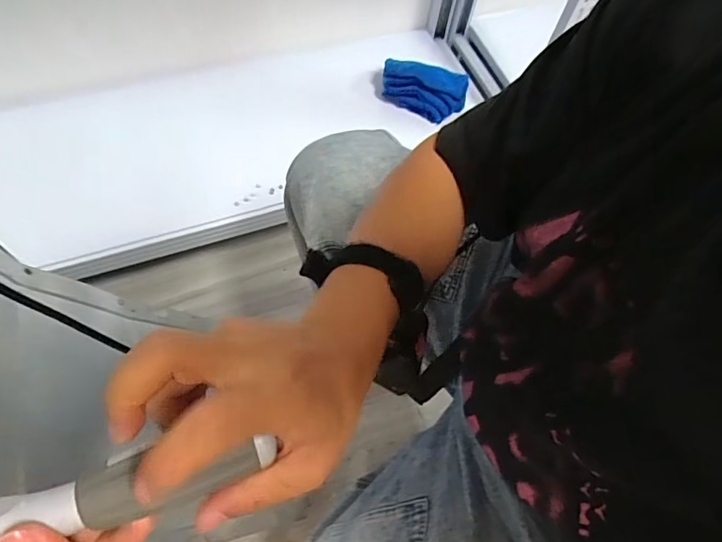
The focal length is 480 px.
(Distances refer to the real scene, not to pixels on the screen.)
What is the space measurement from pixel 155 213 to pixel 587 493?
1166 mm

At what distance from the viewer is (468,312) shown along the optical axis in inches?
21.98

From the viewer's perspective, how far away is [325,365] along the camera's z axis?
0.778ft

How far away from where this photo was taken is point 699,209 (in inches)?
9.18

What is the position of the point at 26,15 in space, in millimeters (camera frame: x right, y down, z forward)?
(-580, -441, 844)

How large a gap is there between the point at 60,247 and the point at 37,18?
527 mm

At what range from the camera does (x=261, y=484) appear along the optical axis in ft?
0.710

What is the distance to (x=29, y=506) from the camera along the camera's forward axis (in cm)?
18.7

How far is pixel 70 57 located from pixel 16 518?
1008mm

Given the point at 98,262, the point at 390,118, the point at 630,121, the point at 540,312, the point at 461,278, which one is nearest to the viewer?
the point at 630,121

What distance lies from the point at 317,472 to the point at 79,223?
1.171 m

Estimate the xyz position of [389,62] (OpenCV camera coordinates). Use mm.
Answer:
(58, -419, 988)

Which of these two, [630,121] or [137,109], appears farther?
[137,109]

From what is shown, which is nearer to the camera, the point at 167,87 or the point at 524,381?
the point at 524,381

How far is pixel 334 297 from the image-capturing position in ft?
0.942

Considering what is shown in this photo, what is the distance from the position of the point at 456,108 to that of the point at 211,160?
578 millimetres

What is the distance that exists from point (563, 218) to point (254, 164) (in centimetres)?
98.3

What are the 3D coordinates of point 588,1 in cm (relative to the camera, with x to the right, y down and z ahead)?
(33.7, -39.9, 73.4)

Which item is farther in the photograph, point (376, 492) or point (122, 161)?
point (122, 161)

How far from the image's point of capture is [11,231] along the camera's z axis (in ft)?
3.603

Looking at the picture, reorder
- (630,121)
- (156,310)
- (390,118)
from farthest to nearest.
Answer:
1. (390,118)
2. (156,310)
3. (630,121)

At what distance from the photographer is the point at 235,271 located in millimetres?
963

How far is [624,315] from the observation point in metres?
0.272
